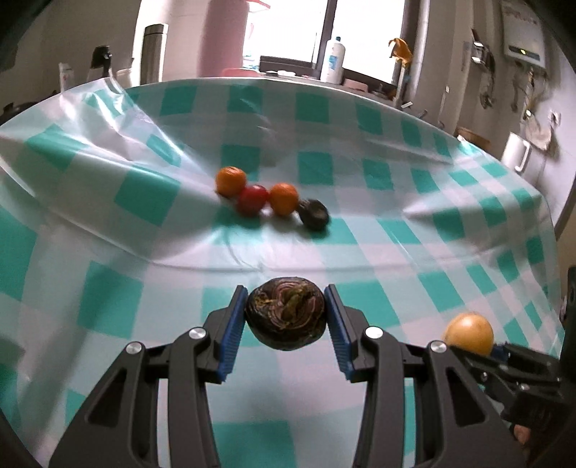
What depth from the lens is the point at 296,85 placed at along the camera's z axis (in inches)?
12.41

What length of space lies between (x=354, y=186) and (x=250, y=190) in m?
0.168

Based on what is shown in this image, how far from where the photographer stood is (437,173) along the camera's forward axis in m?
0.377

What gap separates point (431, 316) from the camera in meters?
0.181

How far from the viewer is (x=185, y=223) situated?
0.214 m

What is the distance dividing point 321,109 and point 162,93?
0.894 feet

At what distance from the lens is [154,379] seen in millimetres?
61

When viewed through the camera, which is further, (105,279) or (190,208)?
(190,208)

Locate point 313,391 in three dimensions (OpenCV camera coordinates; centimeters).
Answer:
(1.7, 10.5, 12.3)

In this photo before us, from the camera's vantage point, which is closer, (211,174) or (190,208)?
(190,208)

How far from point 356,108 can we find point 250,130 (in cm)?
20.2

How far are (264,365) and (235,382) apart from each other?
0.024 meters

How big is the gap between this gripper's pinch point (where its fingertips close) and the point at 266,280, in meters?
0.069

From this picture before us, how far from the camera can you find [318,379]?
0.130 metres

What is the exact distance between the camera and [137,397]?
42 mm

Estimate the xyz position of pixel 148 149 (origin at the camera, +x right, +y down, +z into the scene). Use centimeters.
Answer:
(-16.6, -10.3, 21.2)

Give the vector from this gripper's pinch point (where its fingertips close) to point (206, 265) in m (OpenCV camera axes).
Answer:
(-0.076, -0.007, 0.068)

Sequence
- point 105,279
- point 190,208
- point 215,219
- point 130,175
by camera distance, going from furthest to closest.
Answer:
point 215,219
point 190,208
point 130,175
point 105,279

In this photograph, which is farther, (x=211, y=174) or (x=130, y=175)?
(x=211, y=174)

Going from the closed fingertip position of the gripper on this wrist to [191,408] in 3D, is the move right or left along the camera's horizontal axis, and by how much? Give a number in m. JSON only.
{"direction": "left", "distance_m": 0.026}

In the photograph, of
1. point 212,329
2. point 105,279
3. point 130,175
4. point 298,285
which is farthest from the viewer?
point 130,175

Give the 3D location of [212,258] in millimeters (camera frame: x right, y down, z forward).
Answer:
(-73, 21, 208)

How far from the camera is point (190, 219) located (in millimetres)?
220

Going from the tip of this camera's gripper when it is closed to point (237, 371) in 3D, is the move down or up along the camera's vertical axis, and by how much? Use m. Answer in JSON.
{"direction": "down", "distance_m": 0.057}

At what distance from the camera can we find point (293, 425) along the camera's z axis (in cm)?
10.2

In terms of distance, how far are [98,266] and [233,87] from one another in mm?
314

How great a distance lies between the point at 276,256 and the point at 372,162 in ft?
0.817
